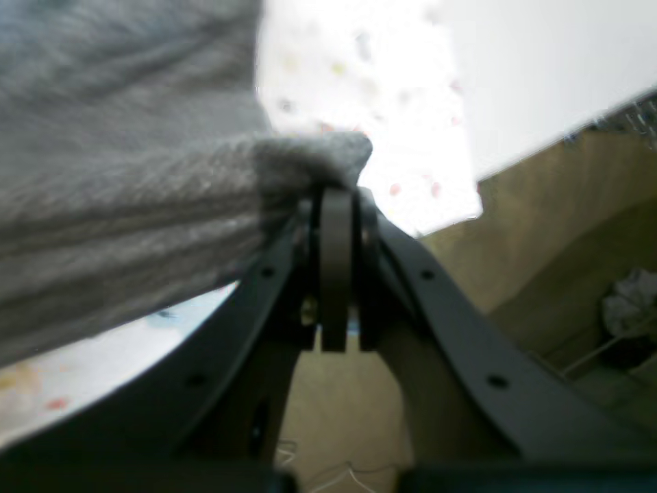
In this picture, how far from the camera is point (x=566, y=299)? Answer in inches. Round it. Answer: 56
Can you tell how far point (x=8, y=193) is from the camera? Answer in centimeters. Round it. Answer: 13
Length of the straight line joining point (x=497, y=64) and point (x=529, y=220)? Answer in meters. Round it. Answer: 1.16
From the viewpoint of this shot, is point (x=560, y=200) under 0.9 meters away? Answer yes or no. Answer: no
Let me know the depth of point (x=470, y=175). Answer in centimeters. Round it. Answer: 22
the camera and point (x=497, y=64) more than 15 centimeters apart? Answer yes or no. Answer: yes
